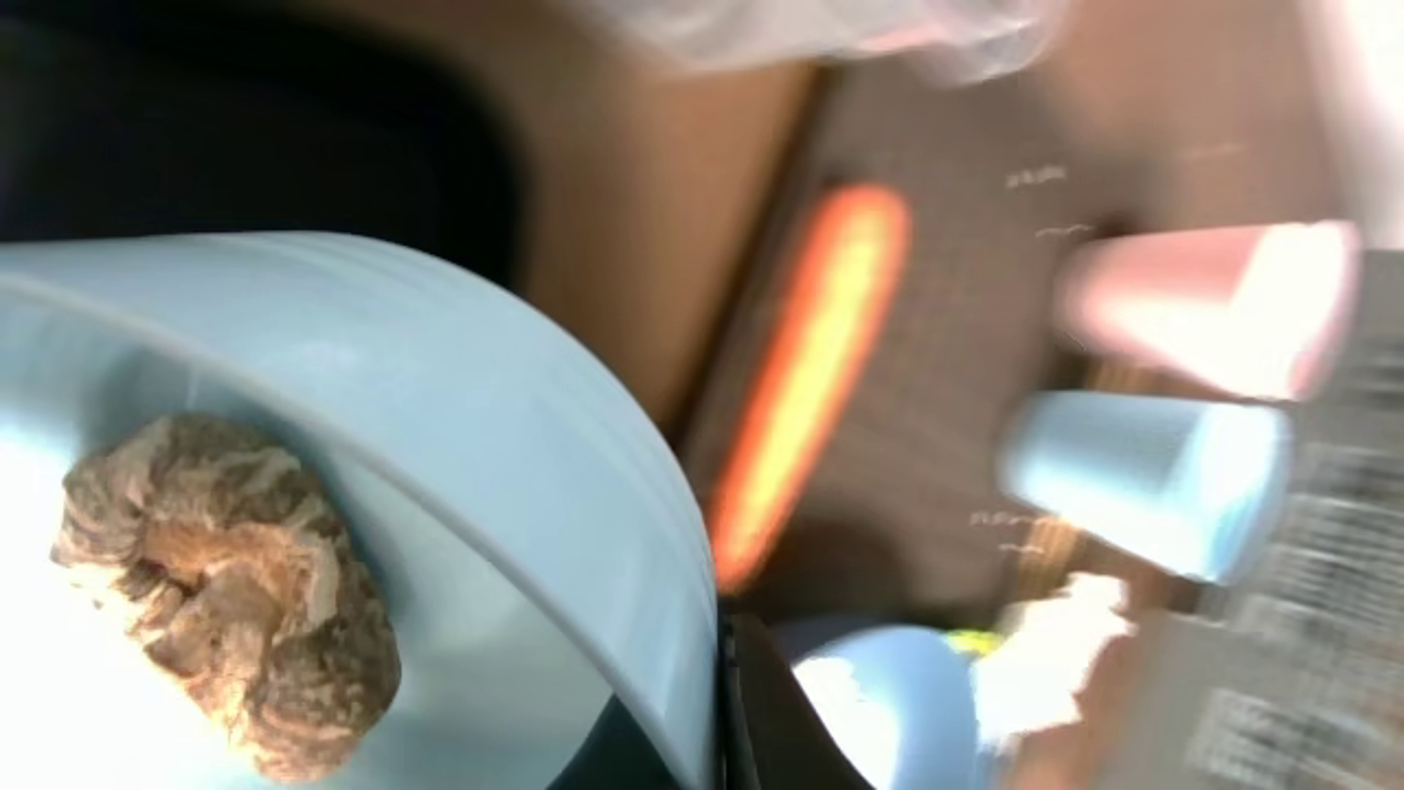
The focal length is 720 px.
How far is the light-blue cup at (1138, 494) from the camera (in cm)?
31.0
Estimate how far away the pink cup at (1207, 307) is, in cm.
31.5
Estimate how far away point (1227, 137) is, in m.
0.448
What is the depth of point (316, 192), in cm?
15.9
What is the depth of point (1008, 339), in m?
0.336
